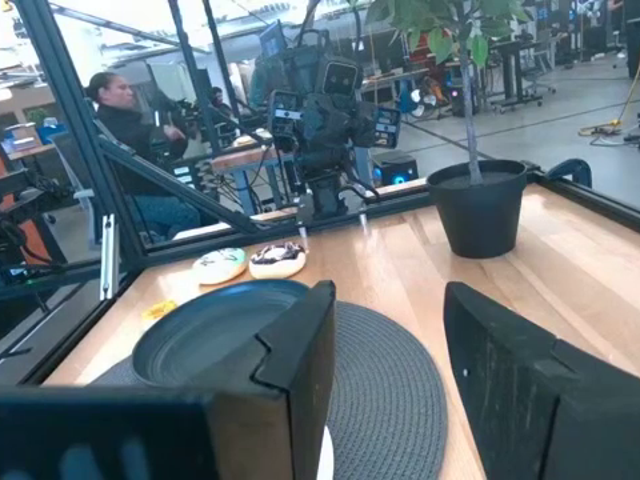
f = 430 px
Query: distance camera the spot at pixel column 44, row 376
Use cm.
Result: Around 51.6 cm
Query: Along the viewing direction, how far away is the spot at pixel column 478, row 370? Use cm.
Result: Around 8.4 cm
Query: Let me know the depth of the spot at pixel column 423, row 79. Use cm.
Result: Around 399.9 cm
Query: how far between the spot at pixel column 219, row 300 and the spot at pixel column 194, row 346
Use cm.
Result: Around 7.3 cm
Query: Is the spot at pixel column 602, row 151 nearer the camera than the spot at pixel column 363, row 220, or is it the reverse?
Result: The spot at pixel column 363, row 220
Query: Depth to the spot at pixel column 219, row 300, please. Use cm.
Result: Around 53.3 cm
